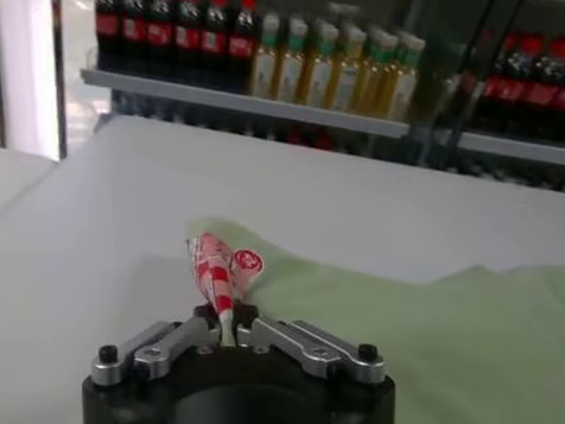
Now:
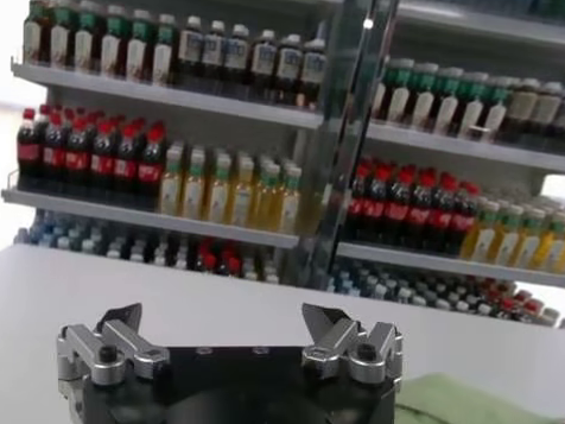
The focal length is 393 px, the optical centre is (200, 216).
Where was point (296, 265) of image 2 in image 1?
[405, 155]
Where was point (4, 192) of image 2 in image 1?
[83, 73]
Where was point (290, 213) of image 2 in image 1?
[403, 96]
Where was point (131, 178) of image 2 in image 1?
[221, 54]
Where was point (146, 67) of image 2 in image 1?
out of view
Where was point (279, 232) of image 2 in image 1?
[387, 118]
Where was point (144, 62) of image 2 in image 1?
out of view
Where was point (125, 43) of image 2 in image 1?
out of view
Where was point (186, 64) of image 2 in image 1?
out of view
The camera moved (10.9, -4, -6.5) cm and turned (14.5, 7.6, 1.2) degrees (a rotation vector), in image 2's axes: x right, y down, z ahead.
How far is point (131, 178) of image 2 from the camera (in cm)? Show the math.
Same point in image 1: (221, 54)
Lens distortion: small
With the camera's turn undone = (221, 54) rotated by (-14.5, -7.6, -1.2) degrees = (167, 162)
Disparity in x = 167 − 131 = 36 px
Pixels from centre = 167 − 200 = -33 px
Depth = (focal length × move right − pixels from centre × move ahead) / disparity = (393 × 10.9 − (-33) × (-6.5)) / 36 = (4283.7 − 214.5) / 36 = 4069.2 / 36 = 113.0 cm
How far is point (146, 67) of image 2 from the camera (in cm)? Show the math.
Same point in image 1: out of view, so can't triangulate
Estimated depth ≈ 110.9 cm
